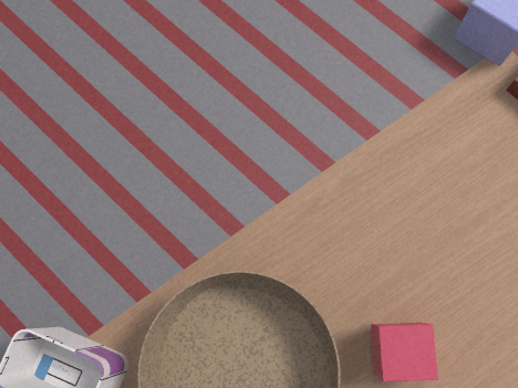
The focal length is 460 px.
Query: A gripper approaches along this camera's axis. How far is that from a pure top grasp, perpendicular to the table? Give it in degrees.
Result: 15
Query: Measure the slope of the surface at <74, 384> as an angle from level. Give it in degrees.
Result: 0
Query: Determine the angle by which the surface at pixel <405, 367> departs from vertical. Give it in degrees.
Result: 90
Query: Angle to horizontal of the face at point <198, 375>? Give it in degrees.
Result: 0
